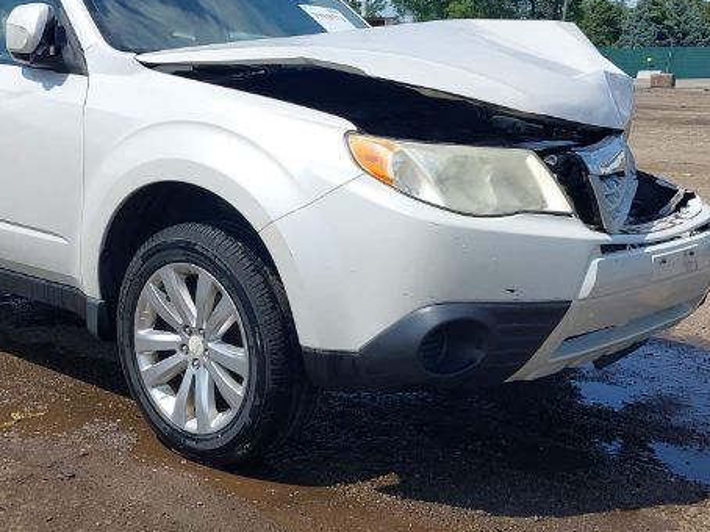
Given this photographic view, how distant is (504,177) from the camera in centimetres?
343

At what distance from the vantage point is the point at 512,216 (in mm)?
3347

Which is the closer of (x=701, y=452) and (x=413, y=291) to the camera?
(x=413, y=291)

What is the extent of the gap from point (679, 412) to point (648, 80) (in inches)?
1784

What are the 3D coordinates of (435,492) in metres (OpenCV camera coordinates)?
(0.26, 0.75, 3.74)

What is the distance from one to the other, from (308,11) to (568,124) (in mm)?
1691

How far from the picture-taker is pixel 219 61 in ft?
12.1

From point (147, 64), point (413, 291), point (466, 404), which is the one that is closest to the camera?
point (413, 291)

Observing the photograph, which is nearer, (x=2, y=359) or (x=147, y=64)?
(x=147, y=64)

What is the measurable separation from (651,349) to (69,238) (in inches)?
120

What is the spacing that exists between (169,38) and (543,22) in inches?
60.2

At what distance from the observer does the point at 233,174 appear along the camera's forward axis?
3.44m

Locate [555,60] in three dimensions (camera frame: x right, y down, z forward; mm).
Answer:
(716, -738, 3991)

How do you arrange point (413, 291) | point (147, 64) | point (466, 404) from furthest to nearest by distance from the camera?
point (466, 404), point (147, 64), point (413, 291)

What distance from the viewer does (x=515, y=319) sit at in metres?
3.34

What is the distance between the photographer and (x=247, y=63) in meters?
3.62

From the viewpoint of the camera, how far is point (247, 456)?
11.8ft

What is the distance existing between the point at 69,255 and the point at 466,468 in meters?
1.64

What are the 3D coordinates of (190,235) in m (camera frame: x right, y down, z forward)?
(-0.54, -0.10, 3.60)

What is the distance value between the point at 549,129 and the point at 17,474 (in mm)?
2150

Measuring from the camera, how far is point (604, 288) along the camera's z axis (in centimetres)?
348

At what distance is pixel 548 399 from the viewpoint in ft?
15.7

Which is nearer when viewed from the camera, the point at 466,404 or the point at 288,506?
the point at 288,506
